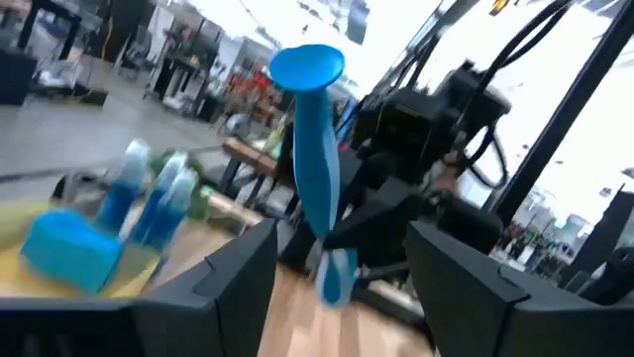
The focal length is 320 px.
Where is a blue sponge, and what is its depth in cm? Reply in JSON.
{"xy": [69, 252], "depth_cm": 40.3}
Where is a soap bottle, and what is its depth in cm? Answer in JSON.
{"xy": [126, 186], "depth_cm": 47.3}
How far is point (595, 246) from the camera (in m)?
2.581
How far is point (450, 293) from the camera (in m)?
0.079
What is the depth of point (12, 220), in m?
0.402
